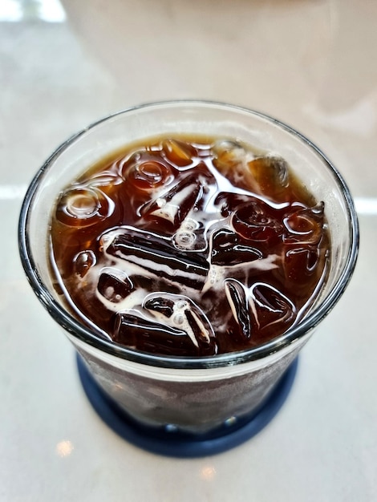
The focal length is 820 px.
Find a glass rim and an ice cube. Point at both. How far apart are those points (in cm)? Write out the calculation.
Glass rim: pixel (165, 359), depth ~ 19.3 cm
Ice cube: pixel (157, 257), depth ~ 22.5 cm
Offset in the image plane ~ 2.4 cm
Depth offset = 22.5 - 19.3 = 3.2 cm
Total distance = sqrt(offset in the image plane**2 + depth offset**2) = sqrt(2.4**2 + 3.2**2) = 4.0 cm
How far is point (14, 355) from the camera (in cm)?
26.6
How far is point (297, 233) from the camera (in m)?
0.237
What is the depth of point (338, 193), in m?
0.233
